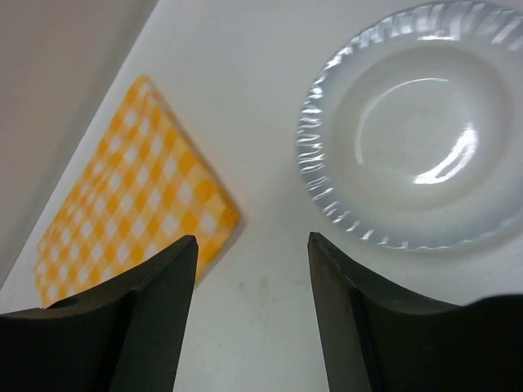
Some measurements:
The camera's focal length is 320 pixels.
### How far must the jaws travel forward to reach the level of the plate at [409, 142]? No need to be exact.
Something like 0.12 m.

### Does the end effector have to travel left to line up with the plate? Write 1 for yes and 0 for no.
0

